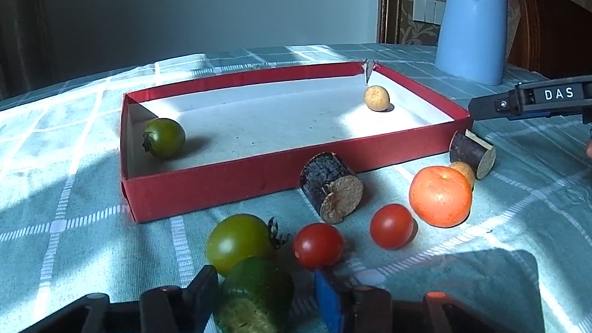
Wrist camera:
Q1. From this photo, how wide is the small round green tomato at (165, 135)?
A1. 3 centimetres, roughly.

